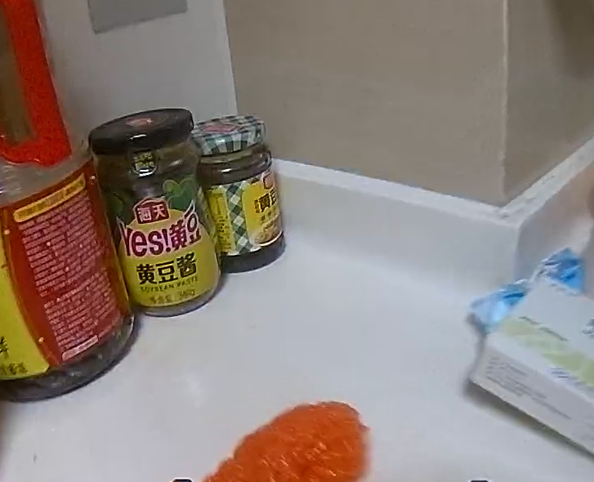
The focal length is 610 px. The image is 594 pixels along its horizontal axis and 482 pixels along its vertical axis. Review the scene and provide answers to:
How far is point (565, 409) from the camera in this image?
0.779ft

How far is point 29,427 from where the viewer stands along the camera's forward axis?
1.006ft

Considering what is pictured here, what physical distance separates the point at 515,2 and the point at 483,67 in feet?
0.144

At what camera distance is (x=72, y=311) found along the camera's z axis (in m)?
0.316

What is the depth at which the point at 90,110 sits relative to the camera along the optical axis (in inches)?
15.33

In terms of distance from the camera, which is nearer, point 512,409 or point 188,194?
point 512,409

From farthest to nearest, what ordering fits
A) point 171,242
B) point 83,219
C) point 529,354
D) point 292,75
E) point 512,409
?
point 292,75 > point 171,242 > point 83,219 > point 512,409 > point 529,354

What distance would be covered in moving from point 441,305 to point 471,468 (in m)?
0.137

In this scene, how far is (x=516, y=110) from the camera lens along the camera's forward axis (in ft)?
1.118

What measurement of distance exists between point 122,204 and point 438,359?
0.206 meters

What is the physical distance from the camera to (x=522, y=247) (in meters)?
0.354

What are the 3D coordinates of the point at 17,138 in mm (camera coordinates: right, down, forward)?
(-140, -56, 283)

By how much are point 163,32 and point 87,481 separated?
12.05 inches

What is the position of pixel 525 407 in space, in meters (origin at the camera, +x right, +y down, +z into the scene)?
(0.103, 0.073, 0.252)

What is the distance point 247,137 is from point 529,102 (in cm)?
18.3

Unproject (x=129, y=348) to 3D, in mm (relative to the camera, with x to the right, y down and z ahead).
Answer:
(-106, 65, 368)

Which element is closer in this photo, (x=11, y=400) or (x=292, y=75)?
(x=11, y=400)

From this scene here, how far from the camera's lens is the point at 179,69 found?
43.6 cm

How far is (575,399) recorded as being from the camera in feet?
0.764

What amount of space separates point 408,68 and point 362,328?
16.3cm

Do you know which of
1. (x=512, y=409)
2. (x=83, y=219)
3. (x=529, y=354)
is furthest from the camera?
(x=83, y=219)

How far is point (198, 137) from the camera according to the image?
1.329 feet
